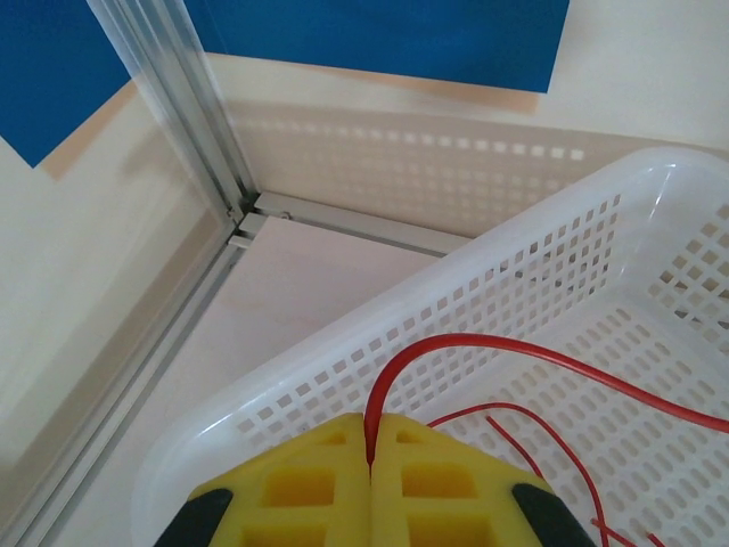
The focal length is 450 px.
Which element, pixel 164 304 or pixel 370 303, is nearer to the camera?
pixel 370 303

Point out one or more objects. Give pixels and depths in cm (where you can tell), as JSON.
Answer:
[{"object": "red cable", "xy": [501, 342]}, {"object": "white basket", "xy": [342, 348], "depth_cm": 21.5}]

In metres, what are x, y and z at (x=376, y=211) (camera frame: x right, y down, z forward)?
(0.010, -0.056, 0.413)

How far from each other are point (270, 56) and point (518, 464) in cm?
31.6

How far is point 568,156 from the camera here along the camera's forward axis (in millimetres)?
294

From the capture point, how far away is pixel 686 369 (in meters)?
0.28

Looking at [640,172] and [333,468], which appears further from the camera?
[640,172]

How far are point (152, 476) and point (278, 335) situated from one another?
161 mm

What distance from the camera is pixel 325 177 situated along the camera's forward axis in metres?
0.40

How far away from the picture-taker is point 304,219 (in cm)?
42.3

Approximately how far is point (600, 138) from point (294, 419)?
0.805ft

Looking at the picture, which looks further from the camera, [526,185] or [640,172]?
[526,185]

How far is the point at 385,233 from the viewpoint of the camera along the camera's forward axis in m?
0.40

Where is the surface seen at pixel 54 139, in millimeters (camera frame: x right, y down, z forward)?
(-201, -86, 286)

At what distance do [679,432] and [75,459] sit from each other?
0.40m

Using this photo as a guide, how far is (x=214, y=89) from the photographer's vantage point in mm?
364

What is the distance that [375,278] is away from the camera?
360 mm

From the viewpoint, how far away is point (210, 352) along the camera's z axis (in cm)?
33.9
